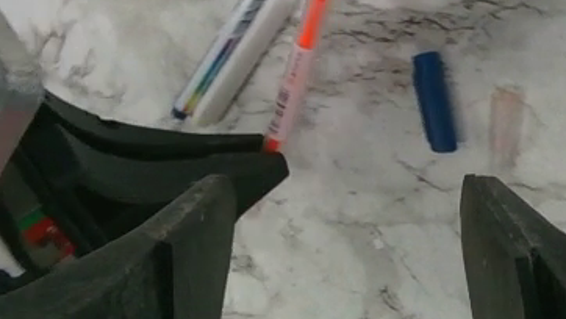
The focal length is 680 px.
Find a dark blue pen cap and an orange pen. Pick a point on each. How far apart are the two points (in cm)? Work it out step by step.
Dark blue pen cap: at (427, 66), depth ≈ 27.7 cm
Orange pen: at (308, 36), depth ≈ 30.9 cm
Offset in the image plane ≈ 5.4 cm
Depth offset = 30.9 - 27.7 = 3.2 cm
Total distance = √(offset in the image plane² + depth offset²) = √(5.4² + 3.2²) = 6.3 cm
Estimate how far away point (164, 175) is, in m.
0.24
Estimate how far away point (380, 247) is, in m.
0.32
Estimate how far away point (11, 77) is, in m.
0.15
